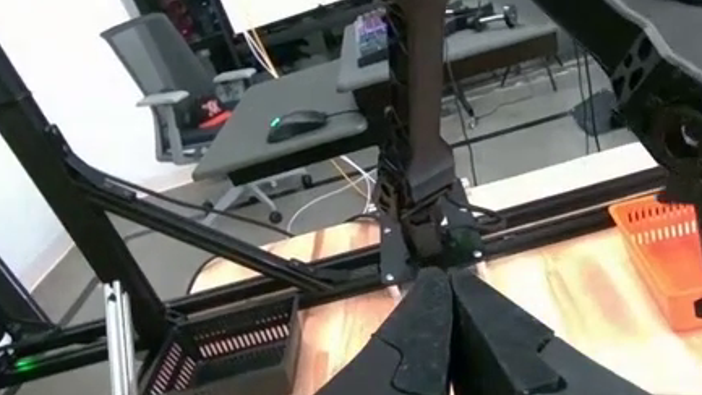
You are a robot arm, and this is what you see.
camera distance the surface at (x=75, y=50) minus the surface at (x=349, y=122)	2.02 meters
the surface at (x=393, y=154) depth (from camera)	0.54 meters
Euclidean the surface at (x=393, y=154)–the surface at (x=496, y=355)	0.48 meters
d(the surface at (x=75, y=50), the surface at (x=305, y=280))	2.95 meters
sensor-to-surface at (x=114, y=31) distance	2.65 meters
distant one of the surface at (x=305, y=280), the surface at (x=657, y=28)	the surface at (x=305, y=280)
